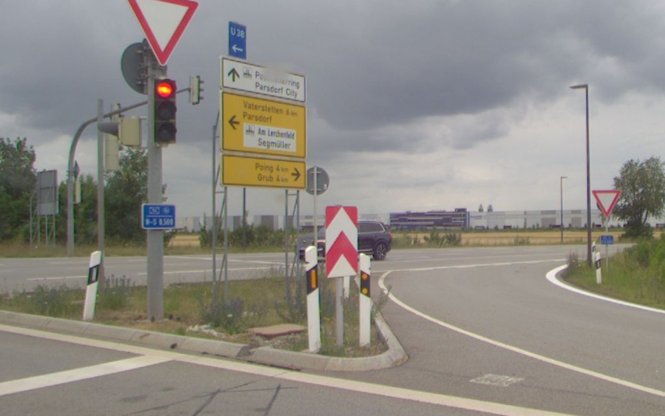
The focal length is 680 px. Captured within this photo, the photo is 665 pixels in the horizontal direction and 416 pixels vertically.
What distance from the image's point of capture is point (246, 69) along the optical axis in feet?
43.2

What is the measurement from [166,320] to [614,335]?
6.30 meters

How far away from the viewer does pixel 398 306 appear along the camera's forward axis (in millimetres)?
12367

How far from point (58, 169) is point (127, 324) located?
26461 millimetres

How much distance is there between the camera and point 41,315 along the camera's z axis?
34.4ft

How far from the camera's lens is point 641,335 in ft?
29.8

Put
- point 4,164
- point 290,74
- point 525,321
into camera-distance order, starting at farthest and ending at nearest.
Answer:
point 4,164, point 290,74, point 525,321

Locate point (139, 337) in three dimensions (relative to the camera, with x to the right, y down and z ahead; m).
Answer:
(-2.32, 1.54, 8.80)

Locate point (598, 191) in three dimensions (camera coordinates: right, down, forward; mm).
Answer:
(10273, -606, 24902)

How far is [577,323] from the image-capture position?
34.6 feet

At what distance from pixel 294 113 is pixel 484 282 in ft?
29.2

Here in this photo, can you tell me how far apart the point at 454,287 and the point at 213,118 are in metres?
7.97

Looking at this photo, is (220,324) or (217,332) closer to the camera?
(217,332)

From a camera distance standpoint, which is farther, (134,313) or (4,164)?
(4,164)

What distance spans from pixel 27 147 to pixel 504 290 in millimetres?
36468

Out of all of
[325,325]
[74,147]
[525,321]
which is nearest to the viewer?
[325,325]

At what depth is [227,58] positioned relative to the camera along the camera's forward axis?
42.3ft

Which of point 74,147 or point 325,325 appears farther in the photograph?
point 74,147

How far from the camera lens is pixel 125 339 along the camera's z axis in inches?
352

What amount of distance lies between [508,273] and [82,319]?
659 inches

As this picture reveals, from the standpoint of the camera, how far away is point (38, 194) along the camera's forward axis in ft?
139

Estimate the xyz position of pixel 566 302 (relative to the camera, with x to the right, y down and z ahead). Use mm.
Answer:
(5167, 2026, 14383)

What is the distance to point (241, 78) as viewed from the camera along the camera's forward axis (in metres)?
13.1
